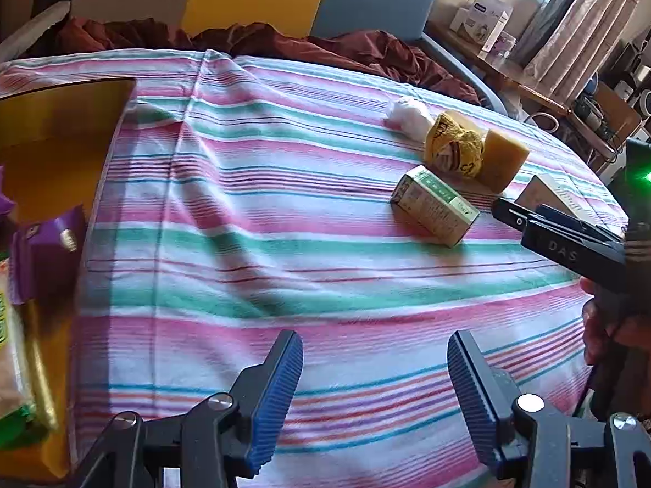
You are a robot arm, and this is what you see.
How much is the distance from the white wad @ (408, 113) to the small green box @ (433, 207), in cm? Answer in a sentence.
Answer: The direct distance between the white wad @ (408, 113) and the small green box @ (433, 207) works out to 16.9 centimeters.
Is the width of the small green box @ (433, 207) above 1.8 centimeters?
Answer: Yep
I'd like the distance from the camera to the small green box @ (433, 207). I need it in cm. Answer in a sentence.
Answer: The small green box @ (433, 207) is at a depth of 27.9 centimeters.
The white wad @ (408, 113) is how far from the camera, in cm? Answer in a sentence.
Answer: From the lens, the white wad @ (408, 113) is about 38.9 centimeters away.
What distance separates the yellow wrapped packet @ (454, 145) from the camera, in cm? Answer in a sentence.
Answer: The distance from the camera to the yellow wrapped packet @ (454, 145) is 34.7 centimeters.
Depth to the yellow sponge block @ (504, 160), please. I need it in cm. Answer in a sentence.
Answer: The range from the camera to the yellow sponge block @ (504, 160) is 37.2 centimeters.
